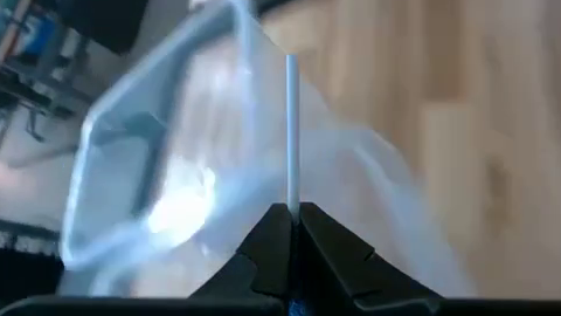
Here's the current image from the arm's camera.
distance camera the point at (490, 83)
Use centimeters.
30.1 centimeters.
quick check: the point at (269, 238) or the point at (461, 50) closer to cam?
The point at (269, 238).
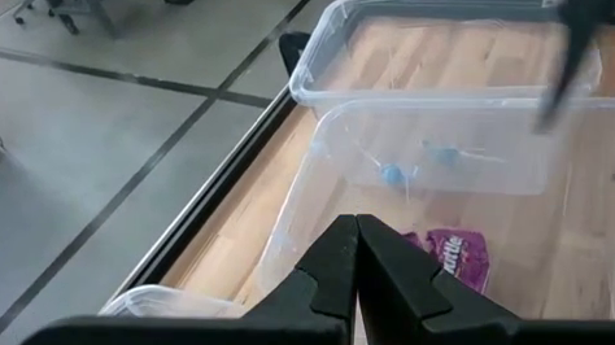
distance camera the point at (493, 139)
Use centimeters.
35.2 centimeters.
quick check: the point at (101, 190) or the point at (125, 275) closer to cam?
The point at (125, 275).
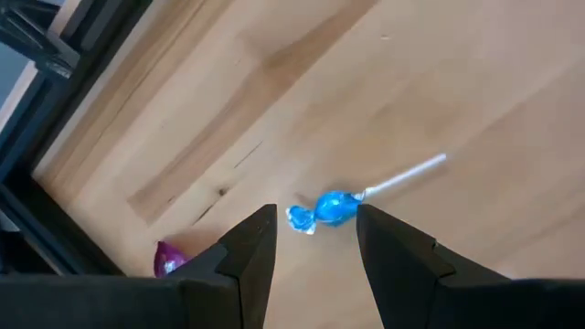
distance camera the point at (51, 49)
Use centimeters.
17.4 centimeters.
